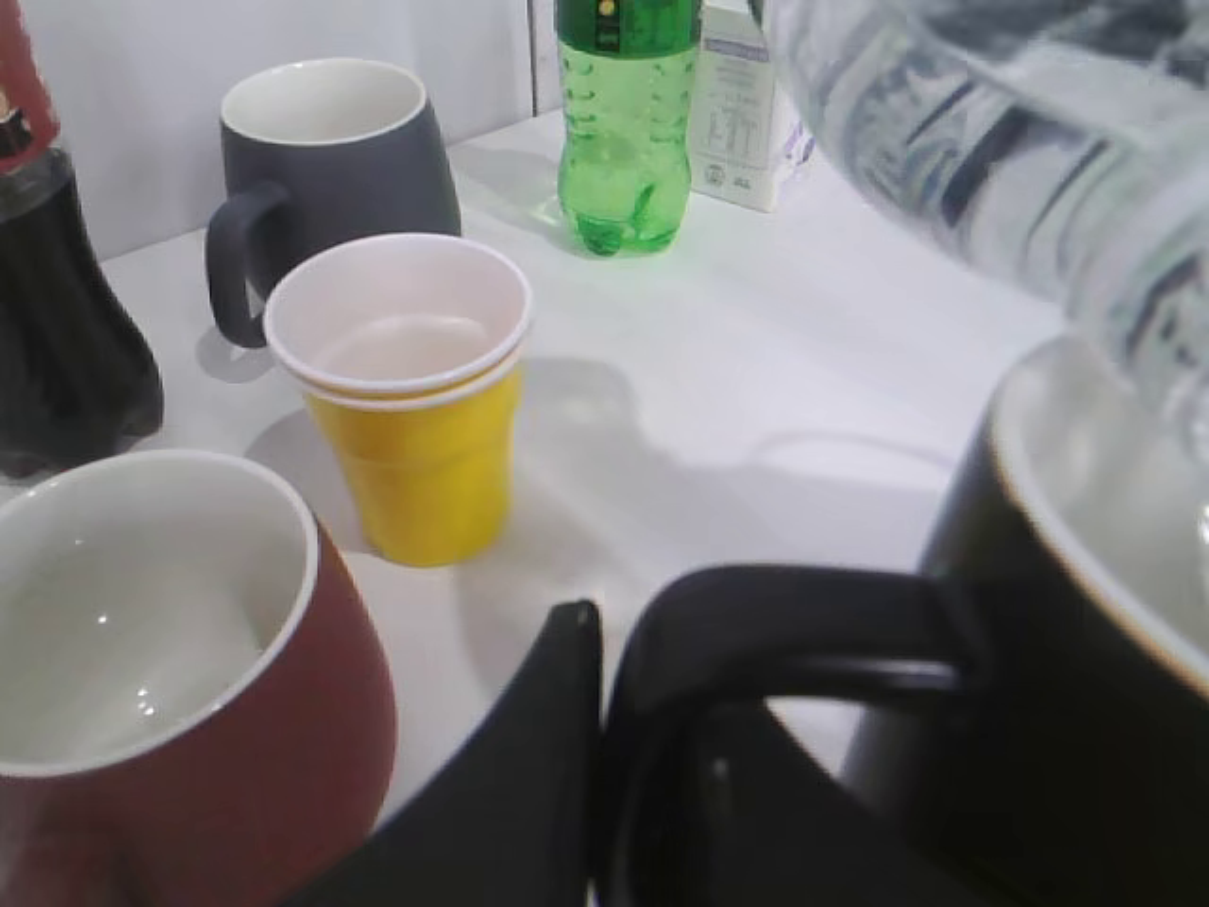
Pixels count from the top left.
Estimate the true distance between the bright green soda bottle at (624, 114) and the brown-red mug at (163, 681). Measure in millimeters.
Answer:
282 mm
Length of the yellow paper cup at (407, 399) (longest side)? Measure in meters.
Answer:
0.098 m
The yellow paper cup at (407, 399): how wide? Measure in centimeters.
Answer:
5.8 cm
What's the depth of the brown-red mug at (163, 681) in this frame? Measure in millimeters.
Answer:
239 mm
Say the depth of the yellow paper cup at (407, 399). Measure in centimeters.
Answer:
23.5 cm
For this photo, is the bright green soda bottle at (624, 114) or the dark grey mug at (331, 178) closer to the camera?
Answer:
The dark grey mug
